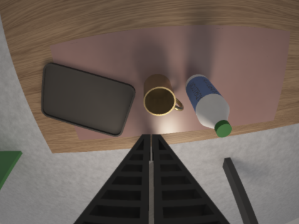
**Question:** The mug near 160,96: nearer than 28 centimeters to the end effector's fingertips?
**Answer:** no

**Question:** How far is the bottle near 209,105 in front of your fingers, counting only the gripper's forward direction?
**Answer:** 19.9 centimeters

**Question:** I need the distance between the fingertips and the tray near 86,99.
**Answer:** 40.2 centimeters

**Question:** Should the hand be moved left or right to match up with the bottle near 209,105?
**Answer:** right

